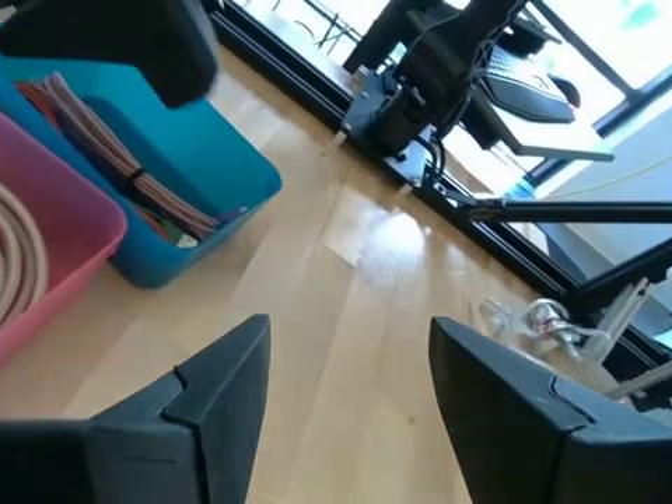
nearer the camera? point x=413, y=53 or point x=473, y=427
Point x=473, y=427.
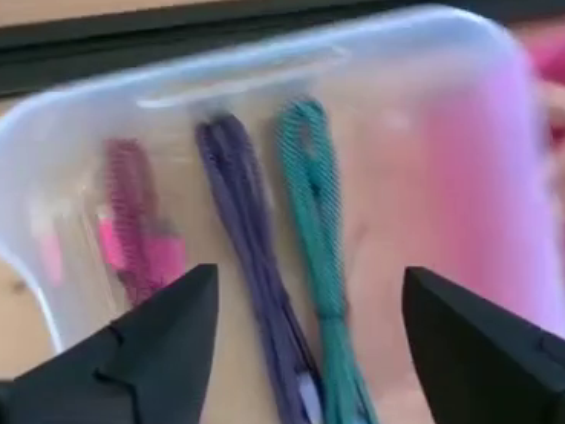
nearer the camera? point x=355, y=176 or point x=182, y=37
Point x=182, y=37.
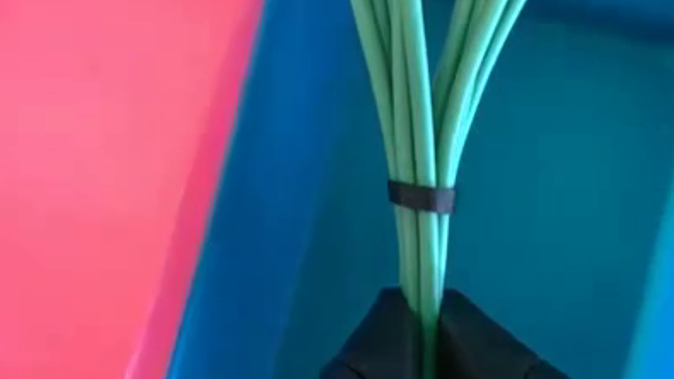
nearer the camera? point x=427, y=303 or point x=219, y=304
Point x=427, y=303.
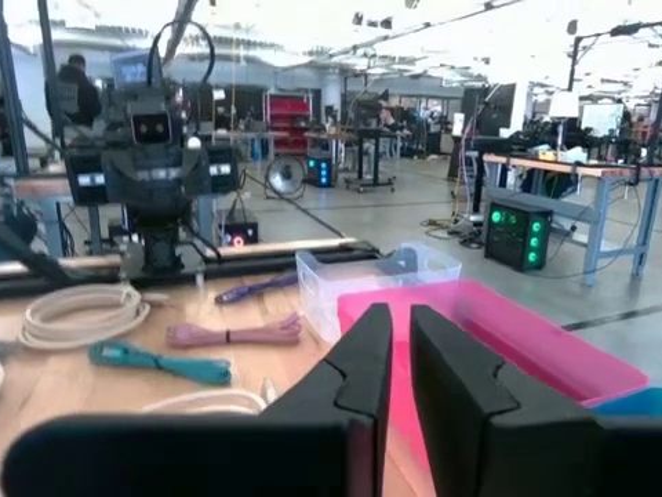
nearer the camera? point x=575, y=198 or point x=378, y=58
Point x=575, y=198.
